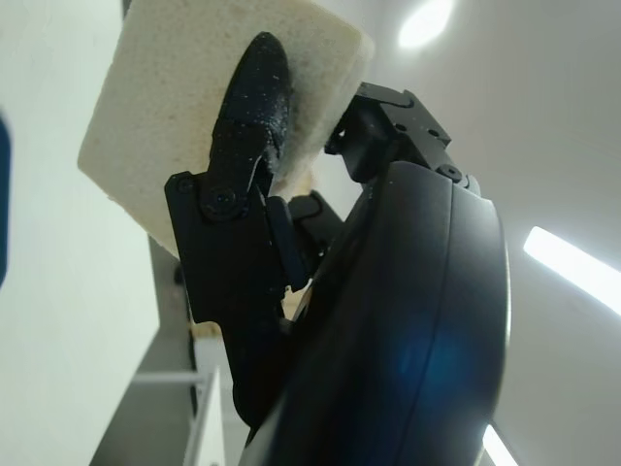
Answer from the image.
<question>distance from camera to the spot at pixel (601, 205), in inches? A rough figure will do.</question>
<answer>Roughly 74 in.</answer>
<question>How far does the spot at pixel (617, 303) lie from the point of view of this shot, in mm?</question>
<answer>Roughly 1769 mm.</answer>
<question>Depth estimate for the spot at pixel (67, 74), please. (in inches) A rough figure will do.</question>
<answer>Roughly 13 in.</answer>
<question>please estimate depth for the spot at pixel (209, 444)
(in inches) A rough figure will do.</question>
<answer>Roughly 55 in.</answer>
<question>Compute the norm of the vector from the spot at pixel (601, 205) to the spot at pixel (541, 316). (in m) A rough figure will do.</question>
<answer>Roughly 0.91 m.</answer>
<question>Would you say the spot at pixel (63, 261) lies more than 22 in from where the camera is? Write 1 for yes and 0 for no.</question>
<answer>0</answer>
